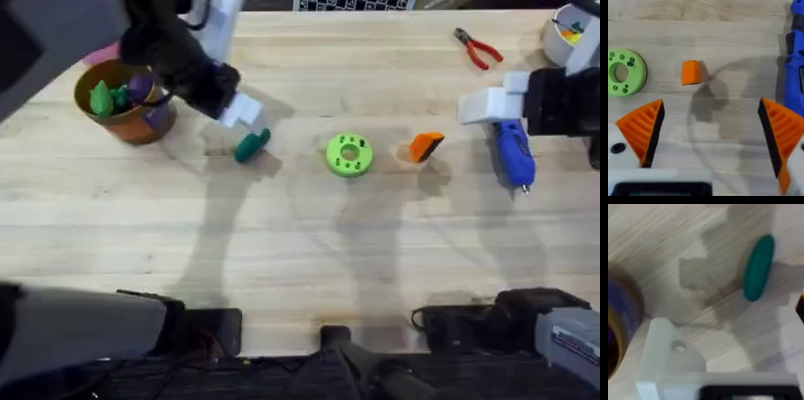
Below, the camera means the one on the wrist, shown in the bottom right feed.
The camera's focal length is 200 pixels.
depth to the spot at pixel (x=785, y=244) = 0.28 m
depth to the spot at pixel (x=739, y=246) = 0.29 m
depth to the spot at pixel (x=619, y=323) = 0.24 m
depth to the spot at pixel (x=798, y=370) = 0.34 m
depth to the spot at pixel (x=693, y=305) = 0.31 m
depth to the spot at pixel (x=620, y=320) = 0.25 m
